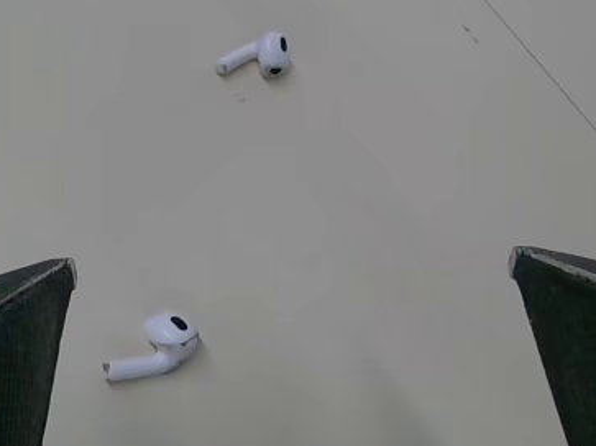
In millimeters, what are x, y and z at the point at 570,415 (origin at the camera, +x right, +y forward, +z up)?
(37, 90, -26)

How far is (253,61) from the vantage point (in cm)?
25.8

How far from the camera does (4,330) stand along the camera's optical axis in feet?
0.237

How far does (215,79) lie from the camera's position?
0.818 feet

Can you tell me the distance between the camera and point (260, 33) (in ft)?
0.869

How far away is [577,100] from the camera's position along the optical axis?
0.999 feet

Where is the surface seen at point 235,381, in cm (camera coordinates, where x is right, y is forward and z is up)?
(-1.9, 19.4, -4.8)

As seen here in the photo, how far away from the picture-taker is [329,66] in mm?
268

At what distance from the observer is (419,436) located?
19.2 centimetres

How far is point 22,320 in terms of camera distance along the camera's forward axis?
79 mm

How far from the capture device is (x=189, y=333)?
19.3cm

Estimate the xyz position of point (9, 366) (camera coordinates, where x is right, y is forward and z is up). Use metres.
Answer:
(-0.034, 0.073, -0.017)
